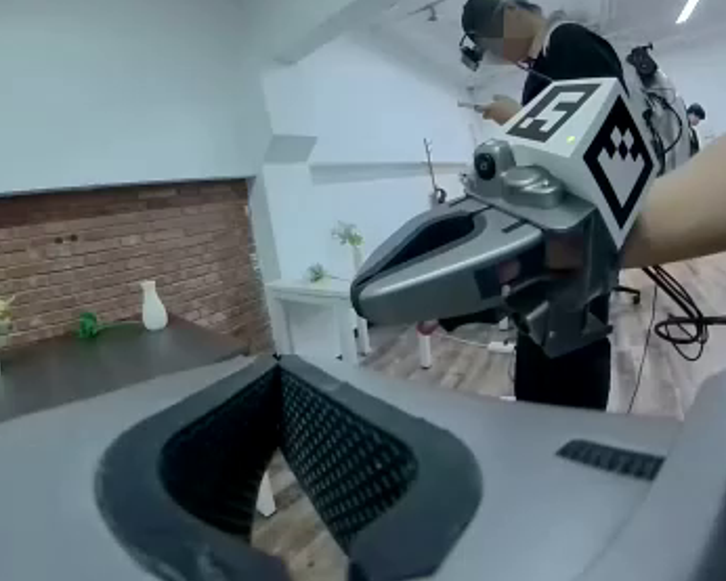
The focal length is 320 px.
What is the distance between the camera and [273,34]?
144.0cm

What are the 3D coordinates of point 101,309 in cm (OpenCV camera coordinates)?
(-121.4, 16.0, 121.0)

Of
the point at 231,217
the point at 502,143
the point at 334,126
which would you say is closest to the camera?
the point at 502,143

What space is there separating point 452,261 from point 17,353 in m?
1.579

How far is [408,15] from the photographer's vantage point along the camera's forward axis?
2.653 m

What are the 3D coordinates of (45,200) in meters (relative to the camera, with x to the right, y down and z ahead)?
(-1.399, -0.324, 0.922)

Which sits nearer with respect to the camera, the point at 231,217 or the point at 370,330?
the point at 231,217

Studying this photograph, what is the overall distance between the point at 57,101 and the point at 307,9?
141.6cm

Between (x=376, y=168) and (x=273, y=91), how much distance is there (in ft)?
4.954

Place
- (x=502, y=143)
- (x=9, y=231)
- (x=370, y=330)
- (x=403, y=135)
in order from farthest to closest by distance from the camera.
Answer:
(x=403, y=135) → (x=370, y=330) → (x=9, y=231) → (x=502, y=143)

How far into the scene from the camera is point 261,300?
2.017 metres

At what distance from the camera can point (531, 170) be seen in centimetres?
16.8

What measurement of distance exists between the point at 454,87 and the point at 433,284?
5728 millimetres

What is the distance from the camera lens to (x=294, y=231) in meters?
1.939

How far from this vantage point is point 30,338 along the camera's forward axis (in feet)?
3.103

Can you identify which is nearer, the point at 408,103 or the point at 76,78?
the point at 76,78

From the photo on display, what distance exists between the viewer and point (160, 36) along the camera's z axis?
3.645 feet

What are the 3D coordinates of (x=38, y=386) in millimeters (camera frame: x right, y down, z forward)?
(-926, 368, 660)

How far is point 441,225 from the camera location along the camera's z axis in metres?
0.205

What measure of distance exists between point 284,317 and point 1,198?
1622mm

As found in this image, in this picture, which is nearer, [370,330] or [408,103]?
[370,330]

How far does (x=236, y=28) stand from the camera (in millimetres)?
1494

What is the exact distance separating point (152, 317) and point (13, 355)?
2.038 feet
